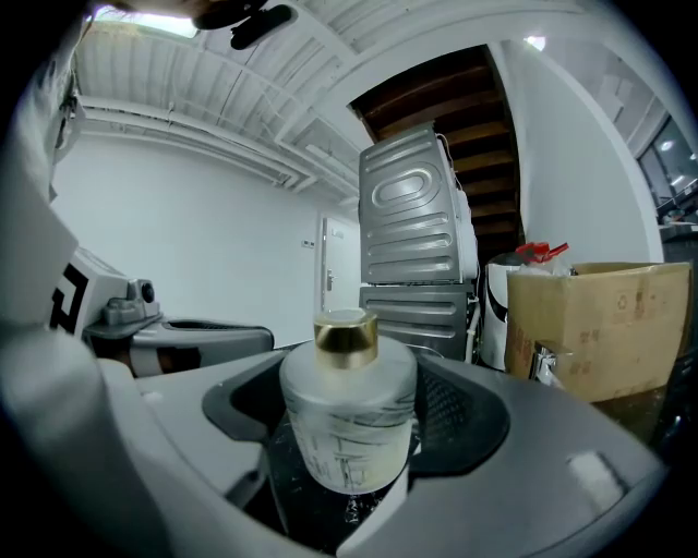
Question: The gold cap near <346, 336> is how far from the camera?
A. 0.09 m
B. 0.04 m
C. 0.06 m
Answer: C

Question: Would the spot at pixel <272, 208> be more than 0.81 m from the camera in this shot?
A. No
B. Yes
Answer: B

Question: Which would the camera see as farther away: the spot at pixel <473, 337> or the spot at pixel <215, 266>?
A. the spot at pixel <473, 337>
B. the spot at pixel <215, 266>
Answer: B

